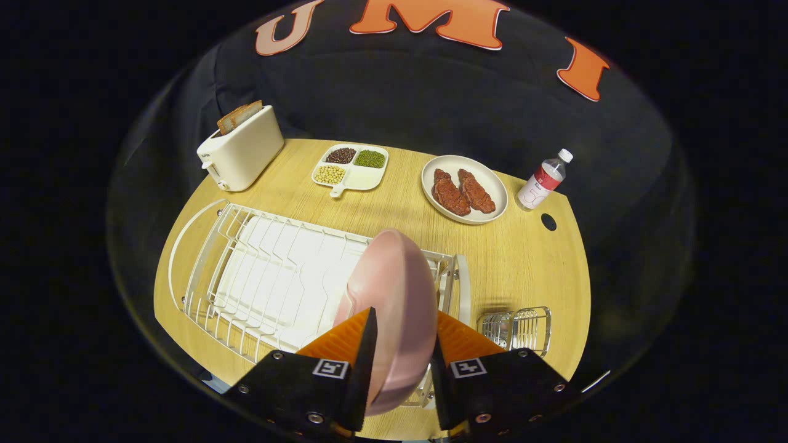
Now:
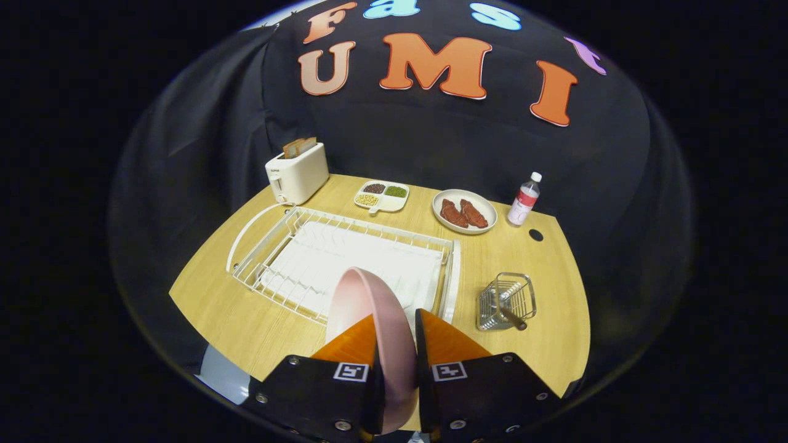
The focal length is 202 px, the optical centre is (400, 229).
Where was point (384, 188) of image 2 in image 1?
[354, 154]
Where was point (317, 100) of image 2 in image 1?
[273, 59]
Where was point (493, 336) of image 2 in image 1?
hidden
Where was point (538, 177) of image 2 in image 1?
[568, 157]
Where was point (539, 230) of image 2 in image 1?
[552, 215]
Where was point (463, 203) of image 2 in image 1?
[462, 175]
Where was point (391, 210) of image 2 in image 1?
[362, 188]
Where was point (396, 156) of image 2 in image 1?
[371, 111]
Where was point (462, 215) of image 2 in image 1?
[462, 194]
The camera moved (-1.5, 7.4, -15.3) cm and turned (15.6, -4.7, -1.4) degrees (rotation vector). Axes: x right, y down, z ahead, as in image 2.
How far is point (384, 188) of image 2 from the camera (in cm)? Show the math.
In image 1: (354, 154)
Lens distortion: too large to triangulate
Depth ≈ 62.8 cm
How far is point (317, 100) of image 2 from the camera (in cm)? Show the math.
In image 1: (273, 59)
Lens distortion: too large to triangulate
Depth ≈ 58.3 cm
